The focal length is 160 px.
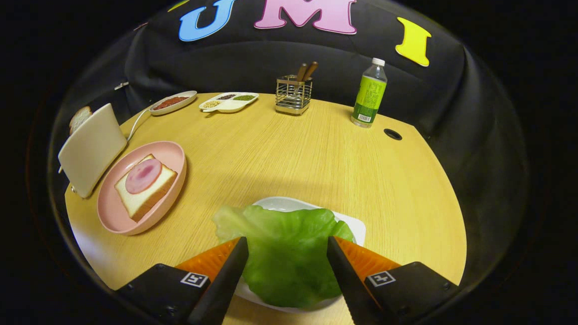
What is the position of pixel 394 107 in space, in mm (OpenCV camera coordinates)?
(432, -274, 547)

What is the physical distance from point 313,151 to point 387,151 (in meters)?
0.173

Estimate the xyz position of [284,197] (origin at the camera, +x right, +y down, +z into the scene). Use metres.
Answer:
(-0.006, 0.051, 0.208)

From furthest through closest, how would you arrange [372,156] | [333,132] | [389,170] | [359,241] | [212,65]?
[212,65], [333,132], [372,156], [389,170], [359,241]

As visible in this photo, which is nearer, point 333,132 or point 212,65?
point 333,132

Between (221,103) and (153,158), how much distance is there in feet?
0.983

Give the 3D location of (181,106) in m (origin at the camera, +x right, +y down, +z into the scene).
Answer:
(-0.386, -0.240, 0.468)

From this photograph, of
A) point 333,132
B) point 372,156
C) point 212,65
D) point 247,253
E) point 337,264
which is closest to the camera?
point 337,264

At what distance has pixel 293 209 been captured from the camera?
19.0 cm

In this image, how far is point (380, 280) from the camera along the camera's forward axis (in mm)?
53

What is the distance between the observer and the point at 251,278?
106mm

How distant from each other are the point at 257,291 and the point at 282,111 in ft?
1.404

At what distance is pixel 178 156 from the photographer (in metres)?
0.235

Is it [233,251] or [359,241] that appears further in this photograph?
[359,241]

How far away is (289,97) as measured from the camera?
391 mm

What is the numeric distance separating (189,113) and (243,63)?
1.053 feet

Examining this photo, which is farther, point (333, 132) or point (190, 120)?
point (190, 120)

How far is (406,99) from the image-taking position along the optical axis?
500mm

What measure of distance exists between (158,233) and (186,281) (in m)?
0.153

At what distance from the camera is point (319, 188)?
0.227 meters

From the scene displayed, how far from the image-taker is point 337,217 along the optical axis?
18.2cm

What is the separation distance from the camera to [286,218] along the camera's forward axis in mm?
153

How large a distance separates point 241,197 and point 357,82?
593mm
